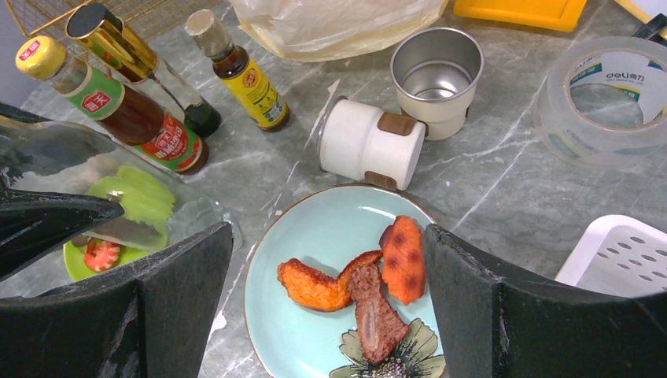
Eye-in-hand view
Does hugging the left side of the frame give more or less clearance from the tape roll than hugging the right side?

More

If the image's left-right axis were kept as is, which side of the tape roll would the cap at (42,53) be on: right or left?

Left

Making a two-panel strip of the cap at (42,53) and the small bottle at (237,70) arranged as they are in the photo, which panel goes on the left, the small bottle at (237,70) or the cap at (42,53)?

The cap

